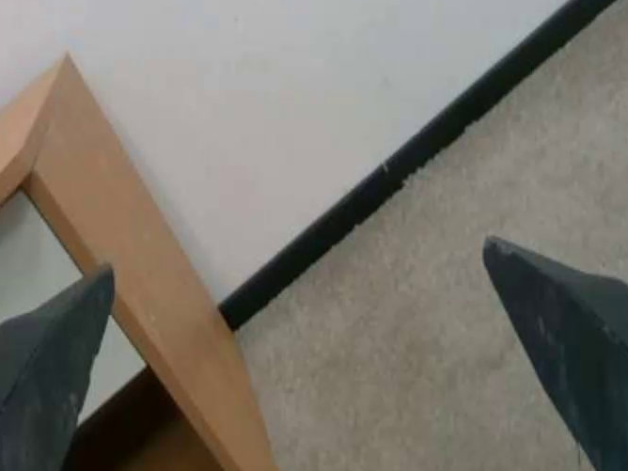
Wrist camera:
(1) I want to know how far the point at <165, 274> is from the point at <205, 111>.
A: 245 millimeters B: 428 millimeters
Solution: A
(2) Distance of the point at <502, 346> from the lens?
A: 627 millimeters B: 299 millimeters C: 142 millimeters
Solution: A
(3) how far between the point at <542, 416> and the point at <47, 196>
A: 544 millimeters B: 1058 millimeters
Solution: A
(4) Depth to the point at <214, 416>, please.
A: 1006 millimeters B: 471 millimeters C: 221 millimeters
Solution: B
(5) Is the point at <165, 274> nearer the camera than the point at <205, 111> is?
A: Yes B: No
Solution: A
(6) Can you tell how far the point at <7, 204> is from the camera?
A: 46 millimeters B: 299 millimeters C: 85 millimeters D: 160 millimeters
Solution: B
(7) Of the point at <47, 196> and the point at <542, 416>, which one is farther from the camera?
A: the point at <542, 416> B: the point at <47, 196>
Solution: A
